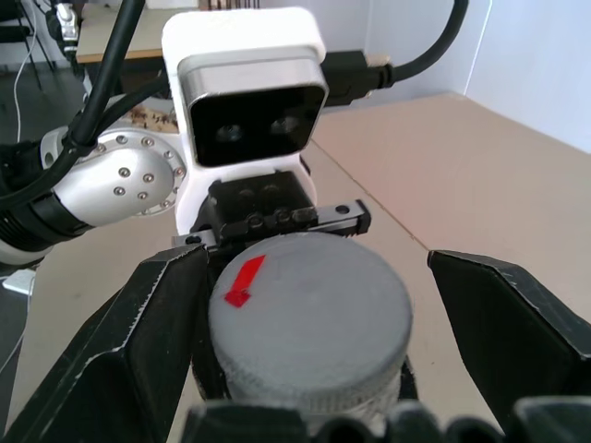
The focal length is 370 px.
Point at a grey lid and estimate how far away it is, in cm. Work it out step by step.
Pixel: (317, 341)
Opposite edges: (211, 300), (407, 341)
Apparent size = √((407 − 211)² + (341 − 300)²) = 200 px
Real size ≈ 4.6 cm
Distance = focal length × real size ÷ apparent size = 370 × 4.6 ÷ 200 = 8.5 cm
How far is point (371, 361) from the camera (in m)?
0.074
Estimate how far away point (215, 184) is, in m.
0.140
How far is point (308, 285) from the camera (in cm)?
9.0
